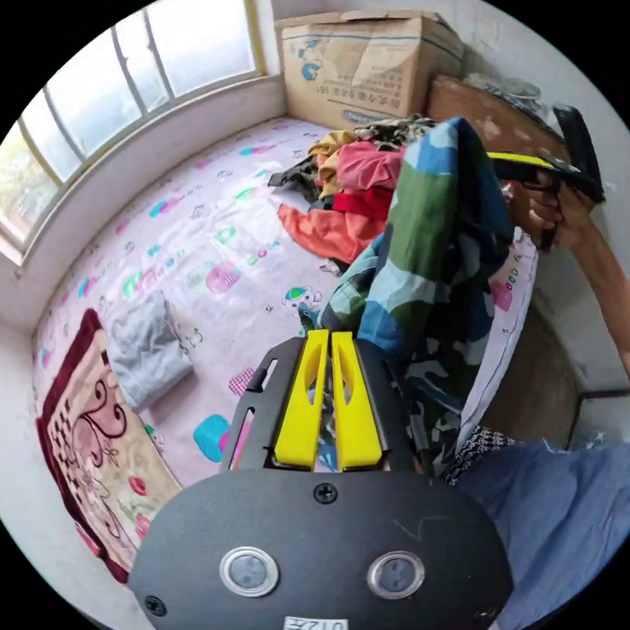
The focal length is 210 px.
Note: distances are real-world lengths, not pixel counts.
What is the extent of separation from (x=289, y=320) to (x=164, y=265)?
2.318 ft

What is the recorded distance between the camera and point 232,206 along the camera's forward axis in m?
0.963

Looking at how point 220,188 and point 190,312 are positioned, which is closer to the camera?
point 190,312

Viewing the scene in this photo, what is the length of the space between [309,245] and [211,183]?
92.0 centimetres

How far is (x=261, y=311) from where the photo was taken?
2.302ft

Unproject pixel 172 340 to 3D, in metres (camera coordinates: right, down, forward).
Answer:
(-0.502, 0.078, 0.631)

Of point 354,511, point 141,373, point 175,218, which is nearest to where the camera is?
point 354,511

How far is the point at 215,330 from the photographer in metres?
0.685

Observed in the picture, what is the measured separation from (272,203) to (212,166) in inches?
31.33

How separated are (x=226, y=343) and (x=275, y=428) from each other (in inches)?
26.24

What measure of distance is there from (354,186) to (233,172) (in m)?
0.973

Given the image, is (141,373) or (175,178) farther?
(175,178)

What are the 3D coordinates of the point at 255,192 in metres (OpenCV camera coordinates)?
(-0.316, -0.659, 0.994)

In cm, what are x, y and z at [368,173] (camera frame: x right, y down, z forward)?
(16.6, -45.6, 57.3)

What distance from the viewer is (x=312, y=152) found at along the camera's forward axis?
2.811ft

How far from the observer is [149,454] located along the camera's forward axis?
48.7 centimetres

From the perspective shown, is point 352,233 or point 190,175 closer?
point 352,233

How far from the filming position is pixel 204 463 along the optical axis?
0.500m

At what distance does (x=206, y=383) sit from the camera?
0.612 meters

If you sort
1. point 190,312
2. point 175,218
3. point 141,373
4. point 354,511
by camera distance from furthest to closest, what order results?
point 175,218 → point 190,312 → point 141,373 → point 354,511

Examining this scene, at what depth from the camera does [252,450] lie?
5.8 cm

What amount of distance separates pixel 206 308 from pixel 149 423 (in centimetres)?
48.9

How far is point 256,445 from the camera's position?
6.0 centimetres
